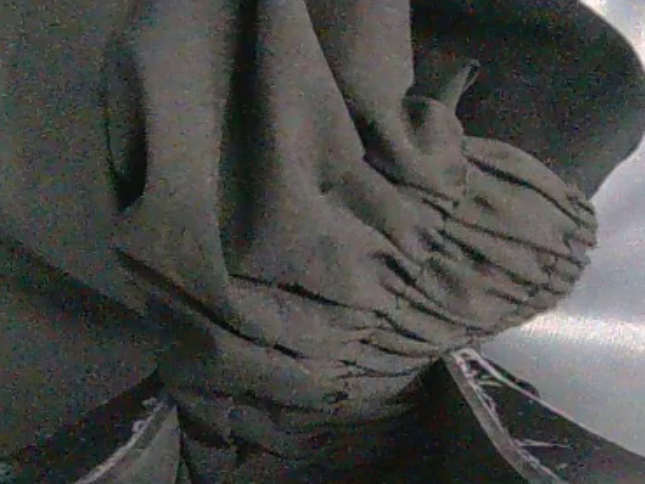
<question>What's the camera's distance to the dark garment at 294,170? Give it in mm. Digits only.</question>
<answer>96</answer>
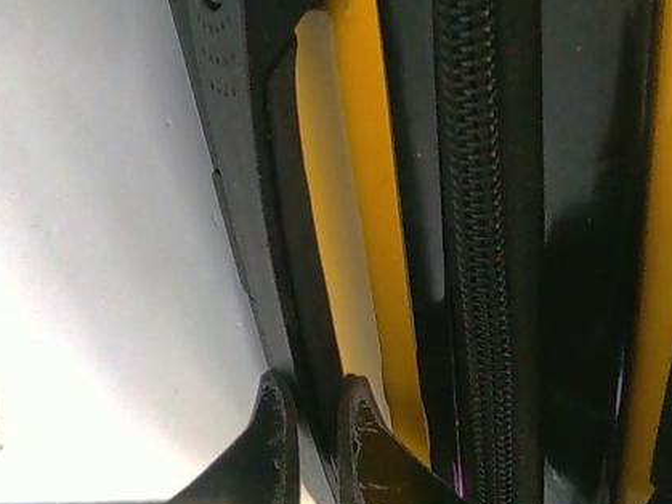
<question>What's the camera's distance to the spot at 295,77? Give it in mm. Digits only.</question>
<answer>103</answer>
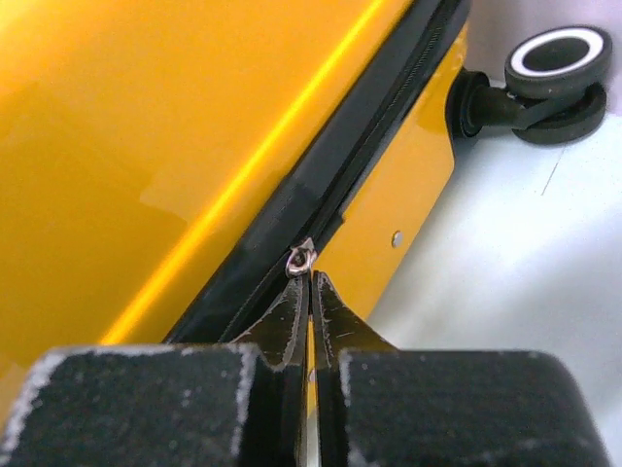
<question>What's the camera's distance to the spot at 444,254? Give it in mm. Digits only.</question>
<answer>238</answer>
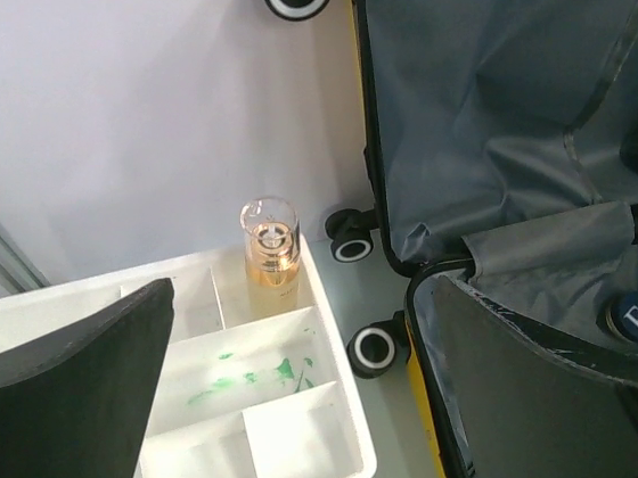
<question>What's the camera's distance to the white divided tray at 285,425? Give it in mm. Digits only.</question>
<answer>299</answer>
